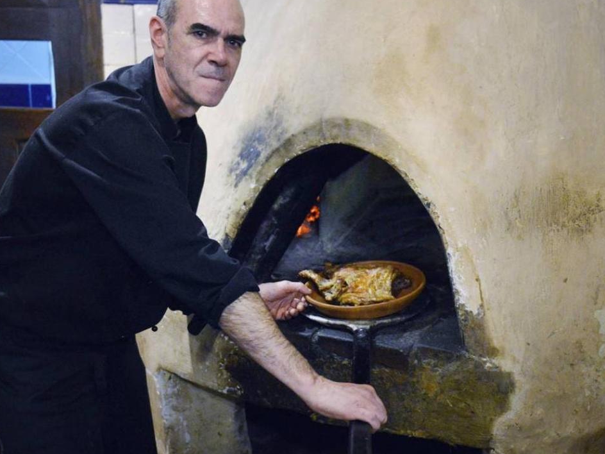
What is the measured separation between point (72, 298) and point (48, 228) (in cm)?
19

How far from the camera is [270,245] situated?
8.36 ft

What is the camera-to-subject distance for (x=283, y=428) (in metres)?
3.00

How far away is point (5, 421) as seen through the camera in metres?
1.83

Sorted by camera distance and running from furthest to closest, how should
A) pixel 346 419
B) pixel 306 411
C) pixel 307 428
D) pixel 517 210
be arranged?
pixel 307 428 → pixel 306 411 → pixel 517 210 → pixel 346 419

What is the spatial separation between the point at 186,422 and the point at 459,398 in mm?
1131

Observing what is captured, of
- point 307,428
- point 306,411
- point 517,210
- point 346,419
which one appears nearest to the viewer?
point 346,419

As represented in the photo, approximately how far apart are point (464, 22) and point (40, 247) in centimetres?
139

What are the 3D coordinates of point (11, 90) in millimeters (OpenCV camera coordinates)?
(-1462, -687, 3409)

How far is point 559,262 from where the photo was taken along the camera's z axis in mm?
2062

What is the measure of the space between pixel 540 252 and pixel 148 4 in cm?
219

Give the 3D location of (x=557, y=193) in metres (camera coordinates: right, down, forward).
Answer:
(0.76, -0.10, 2.05)

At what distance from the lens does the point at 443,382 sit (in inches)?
83.1

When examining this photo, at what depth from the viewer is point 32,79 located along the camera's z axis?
11.1 feet

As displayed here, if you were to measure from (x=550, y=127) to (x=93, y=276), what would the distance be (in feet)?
4.49

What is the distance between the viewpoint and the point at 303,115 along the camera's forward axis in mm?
2252

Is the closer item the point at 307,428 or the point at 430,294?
the point at 430,294

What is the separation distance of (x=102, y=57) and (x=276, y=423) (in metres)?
1.90

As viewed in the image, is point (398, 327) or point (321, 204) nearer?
point (398, 327)

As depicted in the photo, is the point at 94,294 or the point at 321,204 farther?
the point at 321,204

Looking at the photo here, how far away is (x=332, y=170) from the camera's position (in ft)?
8.58

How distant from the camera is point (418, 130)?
208cm

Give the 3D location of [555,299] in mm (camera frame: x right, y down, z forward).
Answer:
(764, 219, 2065)
